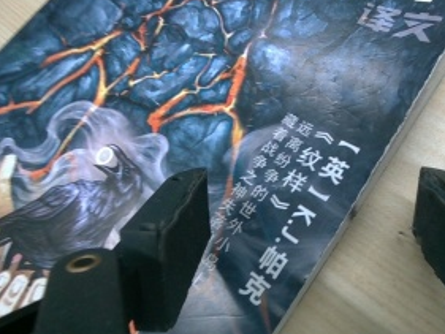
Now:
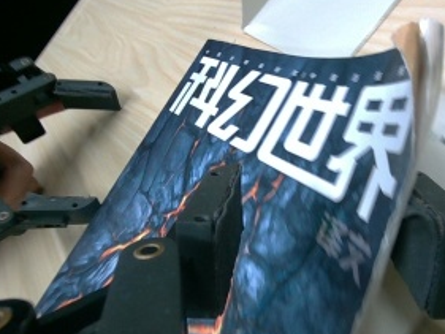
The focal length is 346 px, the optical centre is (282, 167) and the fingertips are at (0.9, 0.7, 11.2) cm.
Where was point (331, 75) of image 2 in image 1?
out of view
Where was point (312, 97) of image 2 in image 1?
out of view
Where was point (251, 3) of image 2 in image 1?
out of view
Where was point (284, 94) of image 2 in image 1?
out of view
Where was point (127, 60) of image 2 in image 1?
out of view
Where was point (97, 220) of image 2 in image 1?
[32, 27]
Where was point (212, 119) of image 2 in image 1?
out of view
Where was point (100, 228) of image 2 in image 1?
[39, 34]
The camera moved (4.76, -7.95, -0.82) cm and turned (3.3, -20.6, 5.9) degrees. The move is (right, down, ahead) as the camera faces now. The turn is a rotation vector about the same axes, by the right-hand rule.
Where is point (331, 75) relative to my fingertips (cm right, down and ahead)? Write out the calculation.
Same point in image 1: out of view, so can't triangulate
Estimated depth ≈ 14.4 cm
Right of the camera = (x − centre x) × depth / focal length = (331 − 282) × 14.4 / 346 = 2.0 cm
Down from the camera = (y − centre y) × depth / focal length = (75 − 167) × 14.4 / 346 = -3.8 cm
Offset = (right, down, depth) − fingertips = (2.0, -3.8, 14.4) − (0.9, 0.7, 11.2) = (1.1, -4.5, 3.2) cm
Between the fingers? no
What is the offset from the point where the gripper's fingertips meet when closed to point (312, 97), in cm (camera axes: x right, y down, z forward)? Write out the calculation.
Same point in image 1: out of view, so can't triangulate
Estimated depth ≈ 14.9 cm
Right of the camera = (x − centre x) × depth / focal length = (312 − 282) × 14.9 / 346 = 1.3 cm
Down from the camera = (y − centre y) × depth / focal length = (97 − 167) × 14.9 / 346 = -3.0 cm
Offset = (right, down, depth) − fingertips = (1.3, -3.0, 14.9) − (0.9, 0.7, 11.2) = (0.4, -3.7, 3.7) cm
Between the fingers? no
